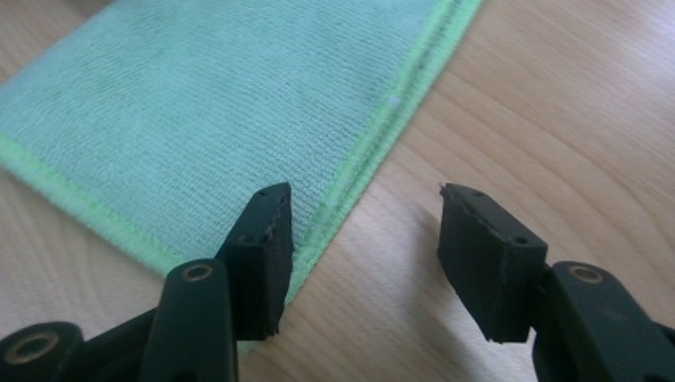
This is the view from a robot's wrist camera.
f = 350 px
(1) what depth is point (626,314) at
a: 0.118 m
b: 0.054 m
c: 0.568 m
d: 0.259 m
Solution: b: 0.054 m
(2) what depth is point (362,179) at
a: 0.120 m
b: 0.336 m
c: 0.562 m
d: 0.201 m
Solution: a: 0.120 m
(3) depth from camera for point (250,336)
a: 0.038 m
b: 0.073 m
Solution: b: 0.073 m
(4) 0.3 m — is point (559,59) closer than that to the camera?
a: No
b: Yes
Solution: b: Yes
